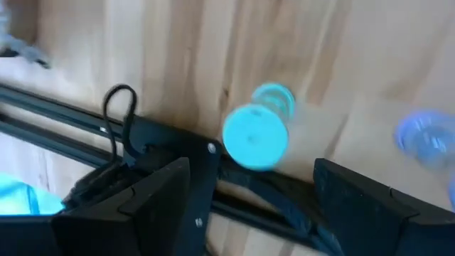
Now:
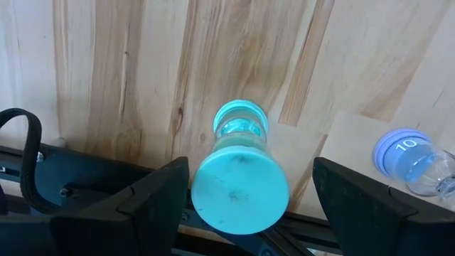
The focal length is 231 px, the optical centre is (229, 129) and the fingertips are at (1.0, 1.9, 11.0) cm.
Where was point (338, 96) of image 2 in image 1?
[358, 80]
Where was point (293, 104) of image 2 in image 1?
[316, 86]
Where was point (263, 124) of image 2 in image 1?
[290, 103]
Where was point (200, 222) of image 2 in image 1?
[237, 179]
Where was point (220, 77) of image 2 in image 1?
[257, 66]
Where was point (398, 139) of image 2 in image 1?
[418, 118]
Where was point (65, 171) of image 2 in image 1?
[146, 133]
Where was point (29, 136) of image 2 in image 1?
[131, 104]
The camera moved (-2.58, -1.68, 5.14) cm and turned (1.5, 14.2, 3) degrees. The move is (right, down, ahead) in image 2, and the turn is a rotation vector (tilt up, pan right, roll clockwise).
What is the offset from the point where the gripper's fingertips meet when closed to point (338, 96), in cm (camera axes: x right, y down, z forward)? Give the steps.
In image 1: (358, 80)
Lens distortion: small
Without the rotation = (358, 80) rotated by (-1.5, -14.2, -3) degrees = (288, 86)
Disparity in x = 288 - 338 = -50 px
Pixels from centre = 288 - 229 = 59 px
Depth = (focal length * move right - pixels from centre * move ahead) / disparity = (231 * (-2.58) - 59 * 5.14) / (-50) = (-595.98 - 303.26) / (-50) = -899.24 / (-50) = 18.0 cm
Right of the camera = (x - centre x) * depth / focal length = (338 - 229) * 18.0 / 231 = 8.5 cm
Down from the camera = (y - centre y) * depth / focal length = (96 - 129) * 18.0 / 231 = -2.6 cm
From the fingertips = (right, down, depth) - fingertips = (8.5, -2.6, 18.0) - (1.0, 1.9, 11.0) = (7.5, -4.5, 7.0) cm
Between the fingers? no
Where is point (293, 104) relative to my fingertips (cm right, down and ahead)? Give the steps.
In image 1: (316, 86)
Lens distortion: small
Without the rotation = (316, 86) rotated by (-1.5, -14.2, -3) degrees = (253, 92)
Disparity in x = 253 - 293 = -40 px
Pixels from centre = 253 - 229 = 24 px
Depth = (focal length * move right - pixels from centre * move ahead) / disparity = (231 * (-2.58) - 24 * 5.14) / (-40) = (-595.98 - 123.36) / (-40) = -719.34 / (-40) = 18.0 cm
Right of the camera = (x - centre x) * depth / focal length = (293 - 229) * 18.0 / 231 = 5.0 cm
Down from the camera = (y - centre y) * depth / focal length = (104 - 129) * 18.0 / 231 = -1.9 cm
From the fingertips = (right, down, depth) - fingertips = (5.0, -1.9, 18.0) - (1.0, 1.9, 11.0) = (4.0, -3.8, 7.0) cm
Between the fingers? no
